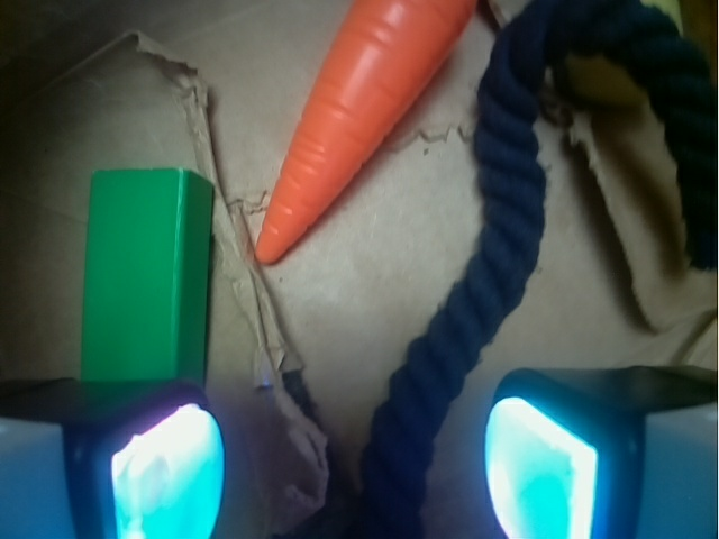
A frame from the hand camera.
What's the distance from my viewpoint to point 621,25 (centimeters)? 7.3 centimeters
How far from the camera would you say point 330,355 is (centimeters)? 11.0 centimeters
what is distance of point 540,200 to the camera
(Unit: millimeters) 101 millimeters
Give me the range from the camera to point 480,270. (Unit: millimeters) 105 millimeters
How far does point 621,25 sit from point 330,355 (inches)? 4.3 inches
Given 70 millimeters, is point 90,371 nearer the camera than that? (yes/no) No
